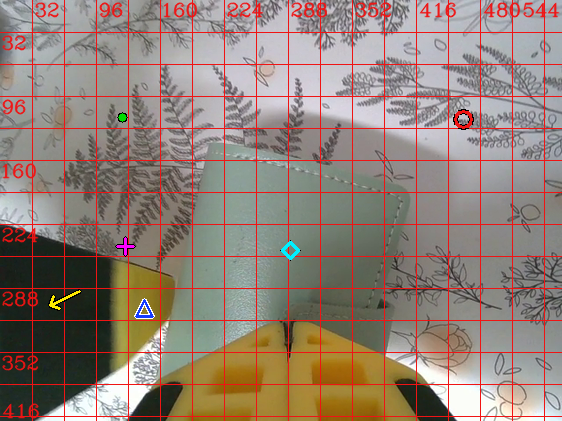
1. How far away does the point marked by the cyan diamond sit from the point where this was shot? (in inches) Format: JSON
{"value_in": 4}
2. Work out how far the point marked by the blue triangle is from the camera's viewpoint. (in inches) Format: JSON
{"value_in": 5}
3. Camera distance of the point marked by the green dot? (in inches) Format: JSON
{"value_in": 7}
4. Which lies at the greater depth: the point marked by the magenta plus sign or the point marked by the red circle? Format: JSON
{"value": "point marked by the magenta plus sign"}
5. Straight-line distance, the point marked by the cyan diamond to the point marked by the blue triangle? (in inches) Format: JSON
{"value_in": 2}
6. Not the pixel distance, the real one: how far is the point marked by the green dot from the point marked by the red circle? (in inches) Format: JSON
{"value_in": 6}
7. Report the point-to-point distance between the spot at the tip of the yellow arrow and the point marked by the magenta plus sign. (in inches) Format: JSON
{"value_in": 3}
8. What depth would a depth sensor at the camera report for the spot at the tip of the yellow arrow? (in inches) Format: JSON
{"value_in": 4}
